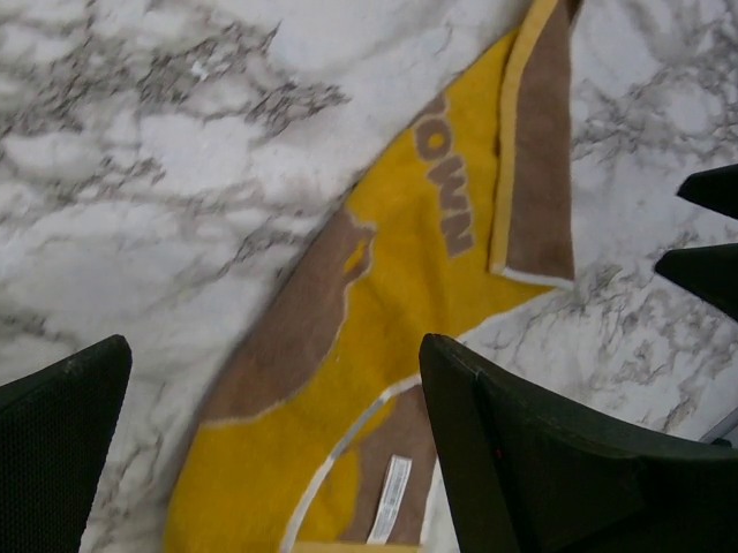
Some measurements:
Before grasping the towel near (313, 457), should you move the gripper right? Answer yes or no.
yes
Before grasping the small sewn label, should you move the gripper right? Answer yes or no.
yes
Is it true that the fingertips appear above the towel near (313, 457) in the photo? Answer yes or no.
yes
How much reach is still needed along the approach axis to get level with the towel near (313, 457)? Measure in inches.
~0.9 inches
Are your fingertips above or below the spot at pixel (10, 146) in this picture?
below
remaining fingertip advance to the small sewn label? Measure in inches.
~1.0 inches
